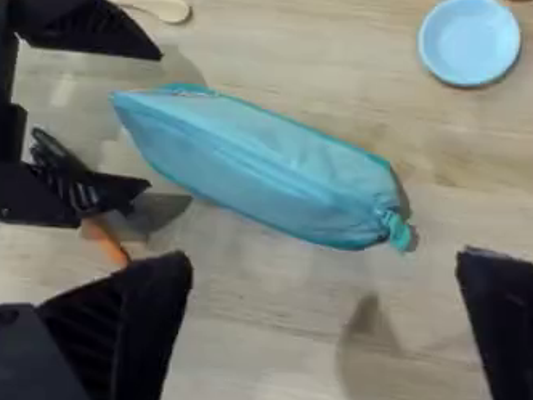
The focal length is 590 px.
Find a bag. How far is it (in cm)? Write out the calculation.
Position in the image: (243, 156)
Endpoints: (113, 102), (408, 226)
Size in the image = √((408 - 113)² + (226 - 102)²) = 320 px
Actual size ≈ 22.8 cm
Distance = focal length · actual size / size in the image = 590 · 22.8 / 320 = 42.0 cm
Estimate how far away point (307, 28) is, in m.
0.512
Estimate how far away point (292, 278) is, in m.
0.470
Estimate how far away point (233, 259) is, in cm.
48.1
